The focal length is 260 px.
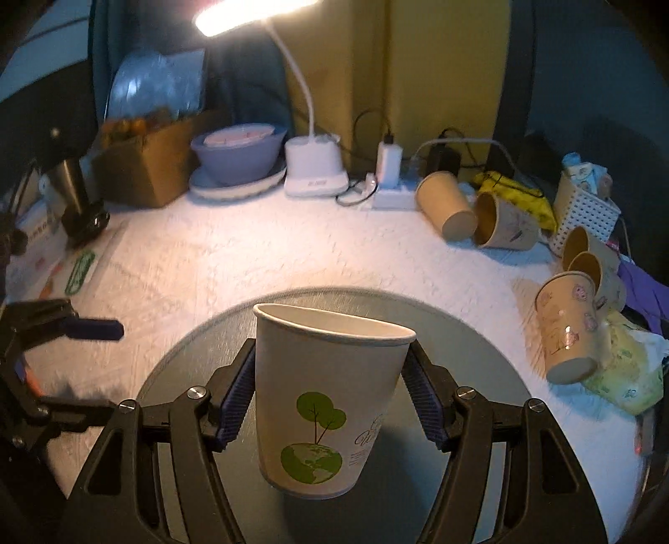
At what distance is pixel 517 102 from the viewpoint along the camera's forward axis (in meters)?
0.27

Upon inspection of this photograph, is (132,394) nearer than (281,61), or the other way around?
(132,394)

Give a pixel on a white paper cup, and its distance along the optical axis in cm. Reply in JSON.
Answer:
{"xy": [322, 398], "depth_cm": 7.7}

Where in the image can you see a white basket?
(586, 218)

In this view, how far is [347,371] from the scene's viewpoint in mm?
76

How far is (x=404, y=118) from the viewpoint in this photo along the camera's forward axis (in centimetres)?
33.2

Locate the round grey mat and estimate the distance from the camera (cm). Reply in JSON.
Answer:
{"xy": [468, 360], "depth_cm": 17.8}

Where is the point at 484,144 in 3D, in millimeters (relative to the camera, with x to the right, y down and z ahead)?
(247, -209, 324)

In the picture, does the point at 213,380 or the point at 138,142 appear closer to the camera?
the point at 213,380

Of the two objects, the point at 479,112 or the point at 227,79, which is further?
the point at 227,79

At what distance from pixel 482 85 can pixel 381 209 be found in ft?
0.85

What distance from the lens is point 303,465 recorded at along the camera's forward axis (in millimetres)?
81

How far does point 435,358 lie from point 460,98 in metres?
0.36

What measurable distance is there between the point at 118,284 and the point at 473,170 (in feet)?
1.82

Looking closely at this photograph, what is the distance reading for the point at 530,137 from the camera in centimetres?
33.0

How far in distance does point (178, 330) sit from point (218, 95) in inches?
18.82

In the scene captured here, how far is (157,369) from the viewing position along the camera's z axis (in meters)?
0.17

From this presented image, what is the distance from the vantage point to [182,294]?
9.06 inches

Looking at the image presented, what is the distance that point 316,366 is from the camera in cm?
7.6

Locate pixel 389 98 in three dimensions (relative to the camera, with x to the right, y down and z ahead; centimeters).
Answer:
(8.8, -26.7, 31.9)
